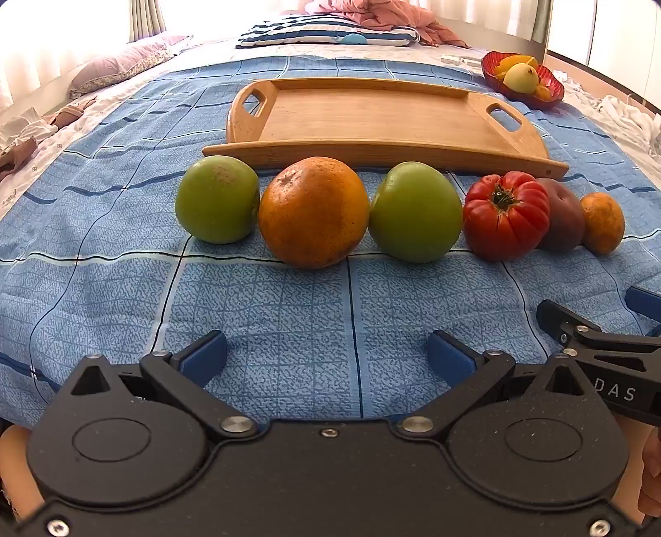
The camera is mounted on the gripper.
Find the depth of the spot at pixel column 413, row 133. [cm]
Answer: About 31.1 centimeters
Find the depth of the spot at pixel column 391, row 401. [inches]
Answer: About 4.9 inches
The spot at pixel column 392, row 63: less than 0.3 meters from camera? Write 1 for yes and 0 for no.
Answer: 0
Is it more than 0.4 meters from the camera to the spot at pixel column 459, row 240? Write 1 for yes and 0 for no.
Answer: 0
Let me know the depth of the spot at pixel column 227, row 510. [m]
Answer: About 0.036 meters
